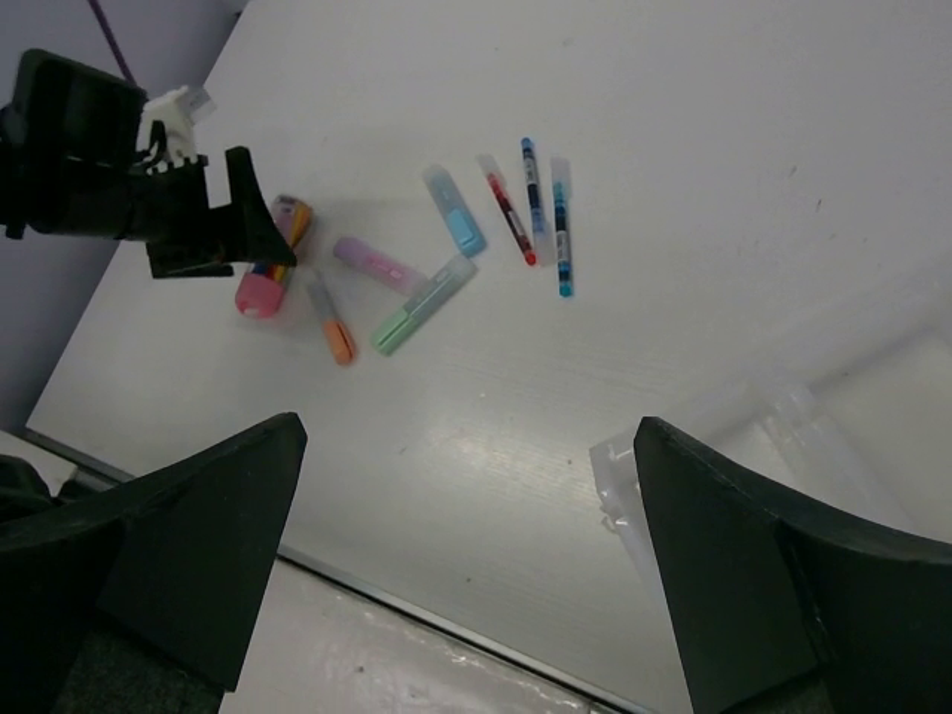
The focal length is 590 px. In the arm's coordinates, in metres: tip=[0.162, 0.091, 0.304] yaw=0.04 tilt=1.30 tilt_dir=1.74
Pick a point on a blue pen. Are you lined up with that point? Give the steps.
Blue pen: at (560, 167)
Going straight down, the gripper lands at: (657, 537)
Offset right in the image: about -0.053 m
Offset up in the image: about 0.326 m
Image right, in the arm's axes = (cos(yaw), sin(yaw)) = (cos(0.04), sin(0.04)) = (0.999, 0.040)
Image up, in the arm's axes = (-sin(yaw), cos(yaw)) = (-0.040, 0.999)
Move = offset right * image right + offset up * image up = -0.053 * (0.999, 0.040) + 0.326 * (-0.040, 0.999) = (-0.066, 0.324) m
Goal = tip + move = (0.162, 0.091) + (-0.066, 0.324) = (0.096, 0.415) m
Distance to move = sqrt((-0.066)^2 + 0.324^2) = 0.331 m
Lined up (within 0.02 m)? 0.331 >= 0.02, so no
